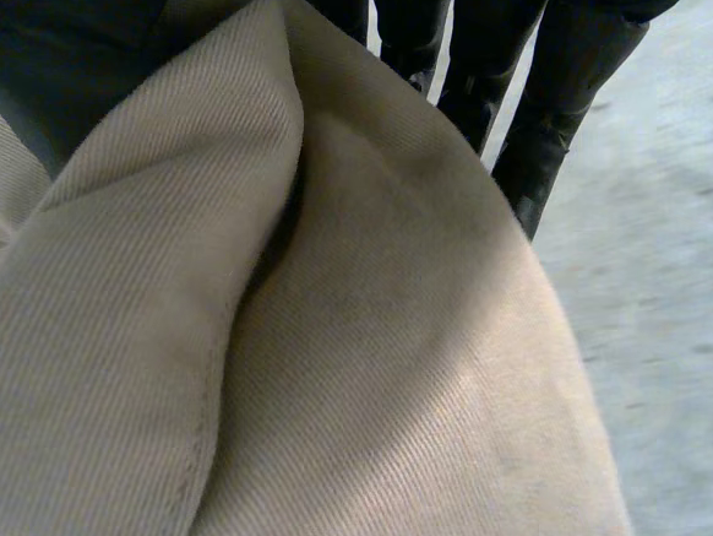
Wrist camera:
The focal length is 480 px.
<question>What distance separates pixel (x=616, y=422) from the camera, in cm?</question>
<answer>41.6</answer>
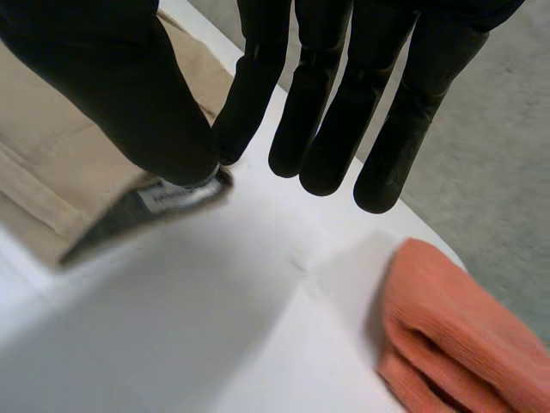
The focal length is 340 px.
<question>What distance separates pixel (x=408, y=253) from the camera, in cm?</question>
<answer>34.1</answer>
